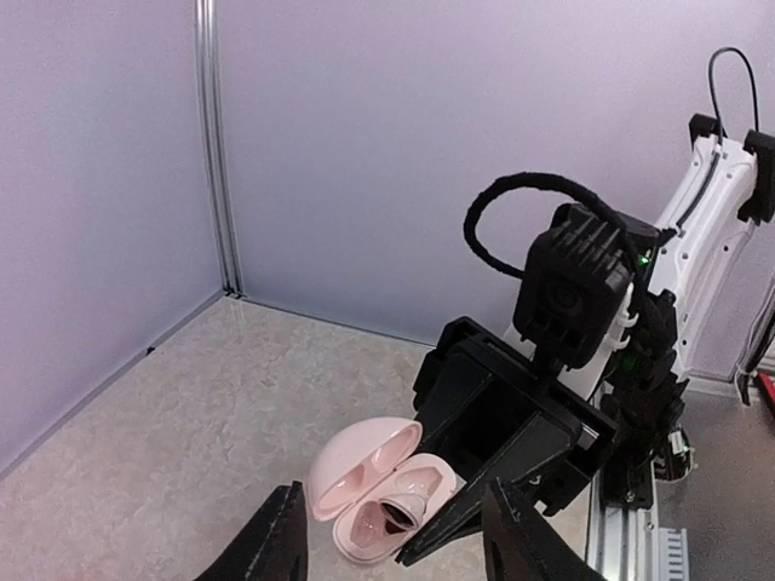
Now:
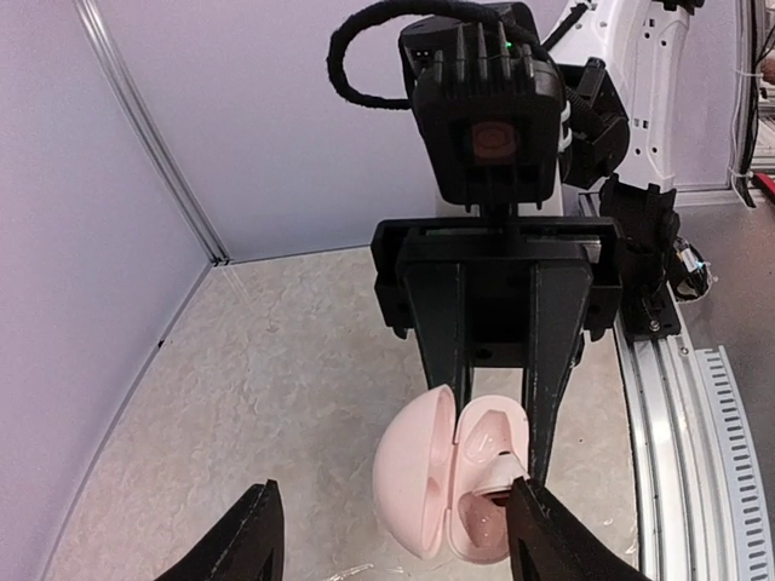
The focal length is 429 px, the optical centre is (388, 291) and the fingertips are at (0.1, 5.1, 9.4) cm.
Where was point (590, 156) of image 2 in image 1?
[646, 372]
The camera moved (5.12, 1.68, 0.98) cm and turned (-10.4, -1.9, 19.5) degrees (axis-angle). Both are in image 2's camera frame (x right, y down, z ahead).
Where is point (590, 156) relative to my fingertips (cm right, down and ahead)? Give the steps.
Match in image 1: (646, 372)
Lens distortion: too large to triangulate
Depth by eye: about 22.2 cm
Right of the camera: about 11.7 cm
Down from the camera: about -7.8 cm
Offset = (right, down, depth) - fingertips = (11.7, -7.8, 22.2) - (0.1, 5.1, 9.4) = (11.6, -12.9, 12.8) cm
Is that point where the fingertips would close? no
